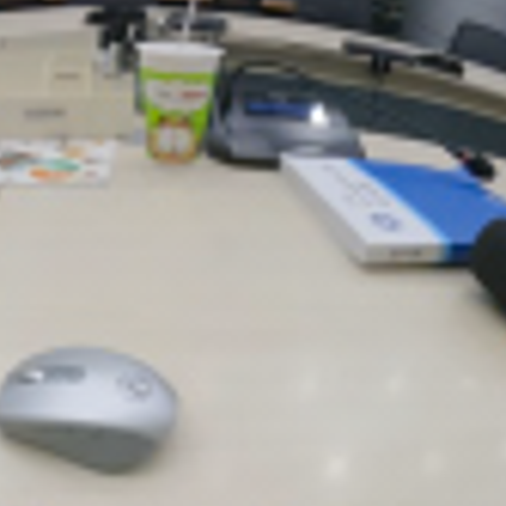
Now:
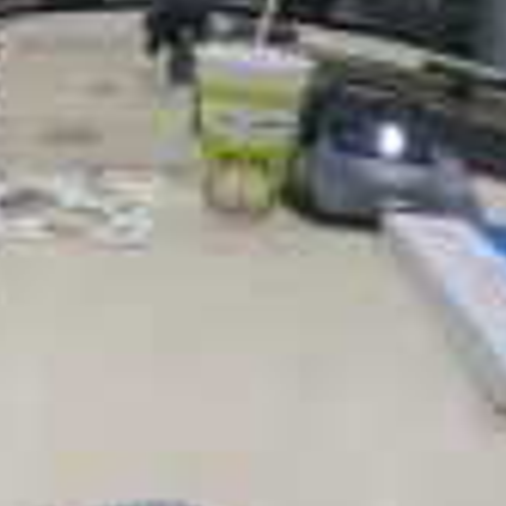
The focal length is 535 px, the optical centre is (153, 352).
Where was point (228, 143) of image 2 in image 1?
[163, 109]
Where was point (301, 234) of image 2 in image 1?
[220, 173]
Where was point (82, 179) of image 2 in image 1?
[55, 145]
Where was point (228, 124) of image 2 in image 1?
[163, 97]
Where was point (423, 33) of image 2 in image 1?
[354, 15]
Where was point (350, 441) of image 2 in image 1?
[251, 280]
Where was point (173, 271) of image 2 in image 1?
[129, 197]
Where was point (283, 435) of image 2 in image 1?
[207, 277]
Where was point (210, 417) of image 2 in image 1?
[160, 269]
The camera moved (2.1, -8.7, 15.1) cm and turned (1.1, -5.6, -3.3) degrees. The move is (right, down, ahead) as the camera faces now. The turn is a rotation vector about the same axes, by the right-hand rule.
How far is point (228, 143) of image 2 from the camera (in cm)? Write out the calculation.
In image 1: (163, 109)
Lens distortion: too large to triangulate
Estimated depth ≈ 36.2 cm
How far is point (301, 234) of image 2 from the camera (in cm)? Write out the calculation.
In image 1: (220, 173)
Lens distortion: too large to triangulate
Estimated depth ≈ 41.1 cm
